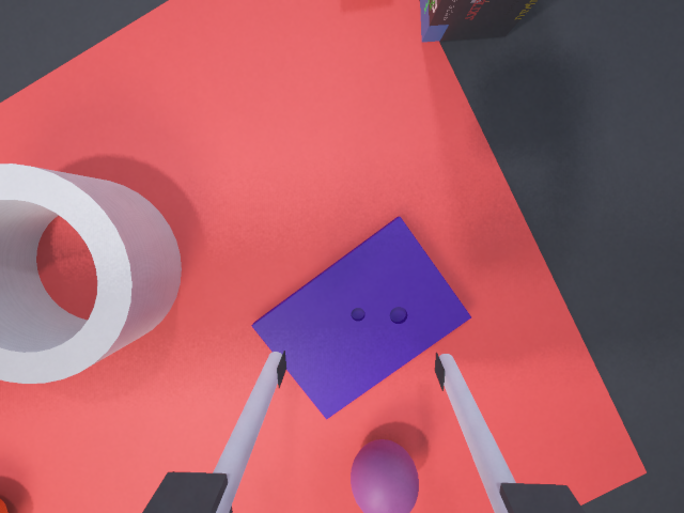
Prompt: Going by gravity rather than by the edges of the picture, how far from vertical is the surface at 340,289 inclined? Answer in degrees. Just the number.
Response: 90

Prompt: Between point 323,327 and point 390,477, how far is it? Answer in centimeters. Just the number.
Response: 9.3

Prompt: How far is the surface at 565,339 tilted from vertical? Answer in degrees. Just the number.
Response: 90

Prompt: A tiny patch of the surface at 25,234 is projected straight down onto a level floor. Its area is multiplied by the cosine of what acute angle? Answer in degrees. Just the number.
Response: 90

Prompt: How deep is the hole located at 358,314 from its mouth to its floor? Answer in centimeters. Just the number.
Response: 0.4

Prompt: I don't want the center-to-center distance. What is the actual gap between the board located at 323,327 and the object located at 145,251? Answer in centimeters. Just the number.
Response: 5.3

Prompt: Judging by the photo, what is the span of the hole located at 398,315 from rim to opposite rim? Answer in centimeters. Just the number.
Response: 1.1

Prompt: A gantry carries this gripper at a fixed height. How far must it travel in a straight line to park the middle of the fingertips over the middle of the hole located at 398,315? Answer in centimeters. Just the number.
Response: 3.0

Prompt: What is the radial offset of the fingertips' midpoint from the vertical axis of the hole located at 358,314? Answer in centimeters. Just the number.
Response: 1.1

